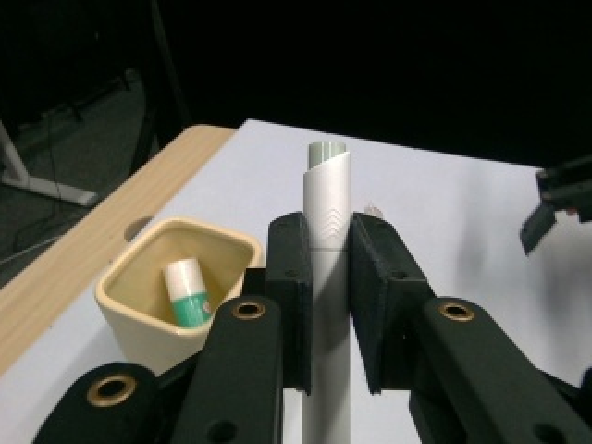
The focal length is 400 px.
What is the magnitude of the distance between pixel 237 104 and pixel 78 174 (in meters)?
0.795

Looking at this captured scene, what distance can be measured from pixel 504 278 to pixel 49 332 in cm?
40.9

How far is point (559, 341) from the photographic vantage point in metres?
0.329

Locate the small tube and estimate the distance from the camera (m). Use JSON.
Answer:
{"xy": [187, 295], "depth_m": 0.274}

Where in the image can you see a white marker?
(326,197)

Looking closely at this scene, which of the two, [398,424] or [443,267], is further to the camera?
[443,267]

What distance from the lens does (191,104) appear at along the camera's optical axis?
59.72 inches

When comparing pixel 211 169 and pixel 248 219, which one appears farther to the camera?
pixel 211 169

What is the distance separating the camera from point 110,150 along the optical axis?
184.7 cm

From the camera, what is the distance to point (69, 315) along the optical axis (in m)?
0.344

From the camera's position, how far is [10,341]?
347mm

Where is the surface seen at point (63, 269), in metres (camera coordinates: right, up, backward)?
(-0.241, -0.049, -0.411)

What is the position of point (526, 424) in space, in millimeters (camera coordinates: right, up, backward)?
(27, -24, -47)

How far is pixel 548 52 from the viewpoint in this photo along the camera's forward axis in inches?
40.31

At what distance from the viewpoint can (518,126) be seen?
1154mm

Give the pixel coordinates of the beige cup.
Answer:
(141, 302)

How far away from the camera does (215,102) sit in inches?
57.93

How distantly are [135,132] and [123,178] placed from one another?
40.8 cm

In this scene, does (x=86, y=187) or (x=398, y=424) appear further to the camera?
(x=86, y=187)

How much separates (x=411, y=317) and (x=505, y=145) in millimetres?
1299
